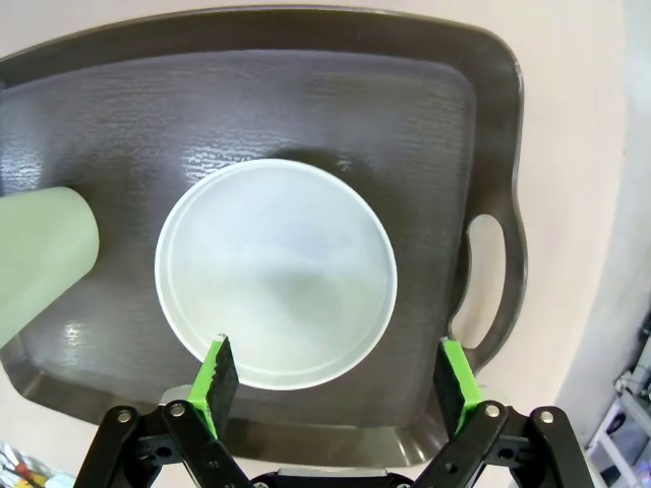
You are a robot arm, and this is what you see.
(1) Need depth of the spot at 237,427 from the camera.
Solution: It's roughly 255 millimeters from the lens.
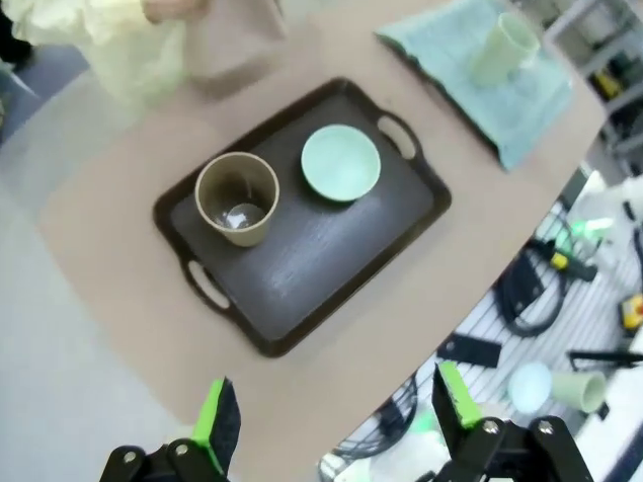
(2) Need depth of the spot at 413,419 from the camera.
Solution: It's roughly 645 millimeters from the lens.
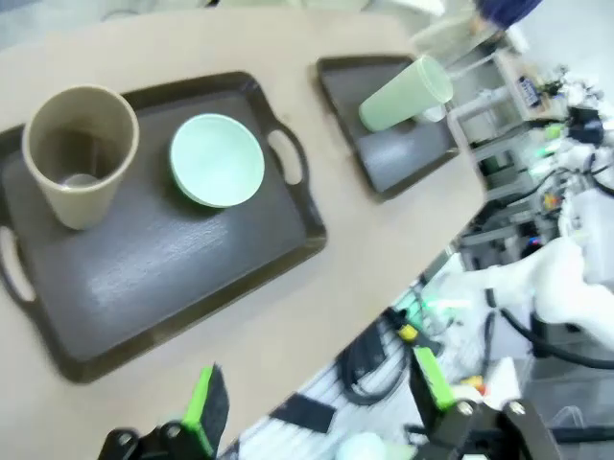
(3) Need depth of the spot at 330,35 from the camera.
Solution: It's roughly 641 millimeters from the lens.
